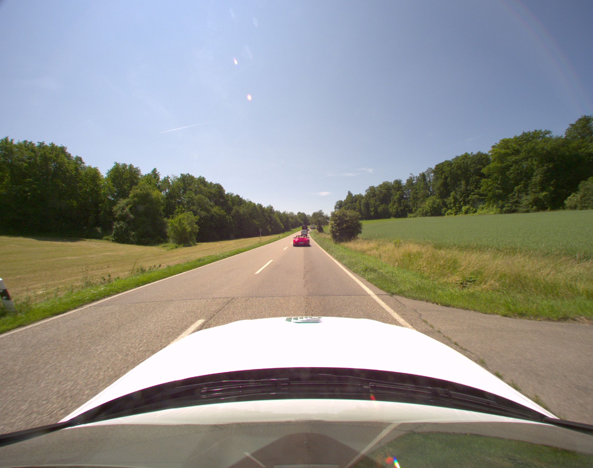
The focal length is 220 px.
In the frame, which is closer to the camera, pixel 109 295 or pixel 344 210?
pixel 109 295

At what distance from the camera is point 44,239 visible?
1661 inches

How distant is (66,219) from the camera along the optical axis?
54551mm

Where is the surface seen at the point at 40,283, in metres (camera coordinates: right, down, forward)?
(-13.99, 2.71, 11.93)

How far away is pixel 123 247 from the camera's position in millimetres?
41976

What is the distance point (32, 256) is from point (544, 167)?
386 feet

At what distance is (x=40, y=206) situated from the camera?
4617 cm

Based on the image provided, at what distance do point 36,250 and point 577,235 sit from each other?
185ft

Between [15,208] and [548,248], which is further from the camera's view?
[15,208]

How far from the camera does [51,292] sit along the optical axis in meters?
9.71

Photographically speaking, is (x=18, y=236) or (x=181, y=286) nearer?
(x=181, y=286)

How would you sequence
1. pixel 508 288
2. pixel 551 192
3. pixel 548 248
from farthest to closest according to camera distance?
pixel 551 192
pixel 548 248
pixel 508 288

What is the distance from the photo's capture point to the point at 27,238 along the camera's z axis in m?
39.9

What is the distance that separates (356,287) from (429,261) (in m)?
6.50

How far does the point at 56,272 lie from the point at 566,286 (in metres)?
25.8

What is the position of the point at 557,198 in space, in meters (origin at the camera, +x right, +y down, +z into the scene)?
(80.86, -10.51, 69.77)

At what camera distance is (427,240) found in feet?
77.3

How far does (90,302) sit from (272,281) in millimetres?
4798

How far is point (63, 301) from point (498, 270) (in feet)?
40.9

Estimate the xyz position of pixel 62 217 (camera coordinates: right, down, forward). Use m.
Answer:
(-54.21, -3.30, 50.40)

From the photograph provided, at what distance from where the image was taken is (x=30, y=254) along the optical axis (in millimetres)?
24520

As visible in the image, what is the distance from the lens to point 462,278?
8.13 metres

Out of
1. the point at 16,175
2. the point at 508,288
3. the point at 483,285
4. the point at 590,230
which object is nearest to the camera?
the point at 508,288
